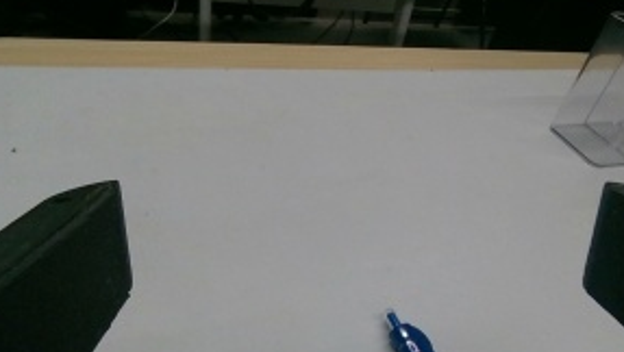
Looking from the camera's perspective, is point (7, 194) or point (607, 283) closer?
point (607, 283)

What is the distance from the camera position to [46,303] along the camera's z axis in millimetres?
67

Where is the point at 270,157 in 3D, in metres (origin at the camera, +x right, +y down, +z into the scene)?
(-0.027, -0.012, 0.310)

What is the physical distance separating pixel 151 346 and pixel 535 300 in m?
0.194

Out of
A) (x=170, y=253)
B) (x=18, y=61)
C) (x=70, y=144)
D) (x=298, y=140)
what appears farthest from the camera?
(x=18, y=61)

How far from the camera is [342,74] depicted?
422 millimetres

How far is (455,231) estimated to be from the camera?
281 mm

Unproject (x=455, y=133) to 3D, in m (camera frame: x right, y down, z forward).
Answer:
(0.114, -0.033, 0.373)

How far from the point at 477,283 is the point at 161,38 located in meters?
1.514

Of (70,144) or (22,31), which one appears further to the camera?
(22,31)

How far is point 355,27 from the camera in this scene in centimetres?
202.9

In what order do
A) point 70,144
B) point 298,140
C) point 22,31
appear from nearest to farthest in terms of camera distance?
point 70,144 → point 298,140 → point 22,31

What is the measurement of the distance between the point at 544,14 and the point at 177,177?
1214 mm

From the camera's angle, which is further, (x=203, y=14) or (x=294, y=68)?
(x=203, y=14)

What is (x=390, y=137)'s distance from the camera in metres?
0.352

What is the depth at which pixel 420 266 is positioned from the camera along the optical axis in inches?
10.01

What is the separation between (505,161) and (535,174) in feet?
0.077

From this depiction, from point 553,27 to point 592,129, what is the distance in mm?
938

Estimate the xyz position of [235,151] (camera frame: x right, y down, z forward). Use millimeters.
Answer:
(-49, -16, 310)

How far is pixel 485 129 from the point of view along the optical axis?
38.7 cm

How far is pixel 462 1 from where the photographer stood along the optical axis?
6.478 ft

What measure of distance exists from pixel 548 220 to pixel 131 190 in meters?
0.260

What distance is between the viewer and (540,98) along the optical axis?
1.478 ft
